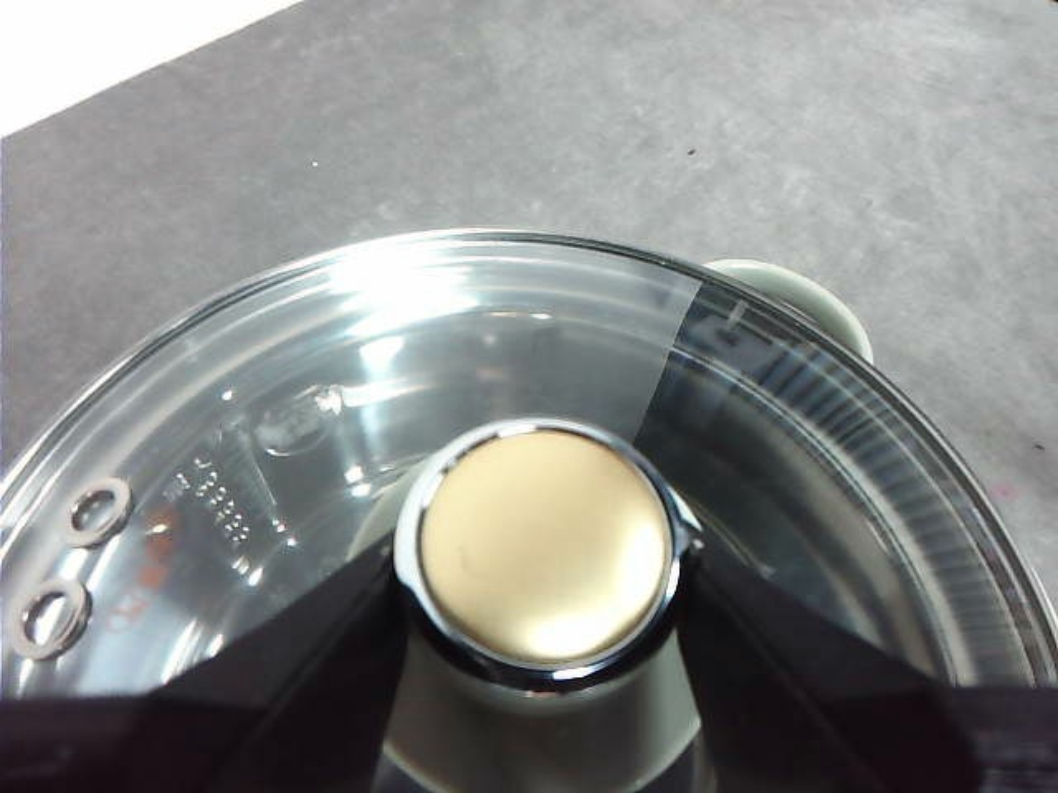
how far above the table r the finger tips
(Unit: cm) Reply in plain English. I'd estimate 17.8 cm.
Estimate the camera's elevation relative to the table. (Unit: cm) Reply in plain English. It's 30.4 cm up.
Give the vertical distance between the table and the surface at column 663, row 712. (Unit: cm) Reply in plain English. Its height is 17.1 cm.
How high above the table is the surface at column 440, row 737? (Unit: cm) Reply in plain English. Its height is 17.0 cm.
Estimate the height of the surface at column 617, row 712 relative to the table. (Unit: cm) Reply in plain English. Its height is 17.5 cm.
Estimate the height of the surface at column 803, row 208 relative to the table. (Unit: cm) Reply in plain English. Its height is 0.0 cm.
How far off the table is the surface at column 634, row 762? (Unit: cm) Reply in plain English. It's 16.7 cm up.
